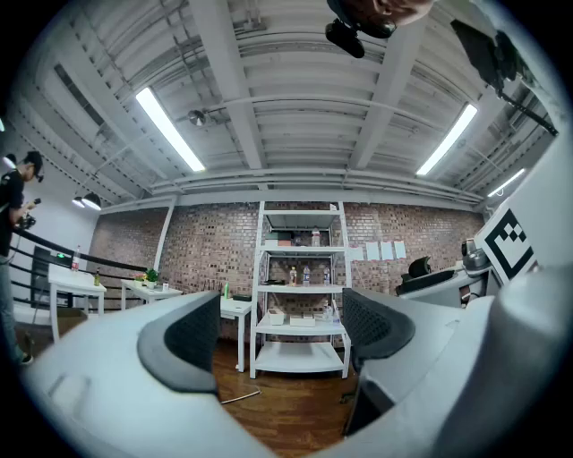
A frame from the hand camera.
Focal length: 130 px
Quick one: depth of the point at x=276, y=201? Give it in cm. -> 232.8 centimetres.
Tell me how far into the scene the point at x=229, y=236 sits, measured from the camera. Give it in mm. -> 2154 millimetres.
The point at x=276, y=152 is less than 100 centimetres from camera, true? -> No.
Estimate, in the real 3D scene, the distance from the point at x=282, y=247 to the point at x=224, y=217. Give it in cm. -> 143.4 centimetres.
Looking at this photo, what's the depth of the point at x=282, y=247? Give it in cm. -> 140.8 centimetres.
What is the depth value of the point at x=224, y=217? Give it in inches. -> 89.4 inches.
